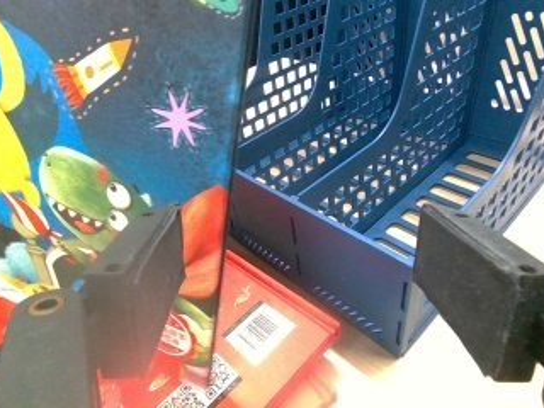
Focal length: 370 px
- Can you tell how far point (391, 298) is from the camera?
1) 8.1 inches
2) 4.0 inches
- 1)
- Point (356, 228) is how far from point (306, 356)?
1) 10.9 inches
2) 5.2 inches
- 2)
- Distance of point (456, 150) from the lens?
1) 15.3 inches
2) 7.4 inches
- 1)
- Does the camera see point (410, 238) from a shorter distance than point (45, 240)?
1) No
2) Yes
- 1)
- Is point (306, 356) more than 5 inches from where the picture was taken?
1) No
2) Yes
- 2)
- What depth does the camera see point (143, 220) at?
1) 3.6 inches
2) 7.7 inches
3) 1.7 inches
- 1)
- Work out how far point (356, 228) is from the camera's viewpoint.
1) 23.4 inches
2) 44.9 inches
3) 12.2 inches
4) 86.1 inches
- 3)
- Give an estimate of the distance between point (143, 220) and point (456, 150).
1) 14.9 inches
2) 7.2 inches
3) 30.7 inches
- 1)
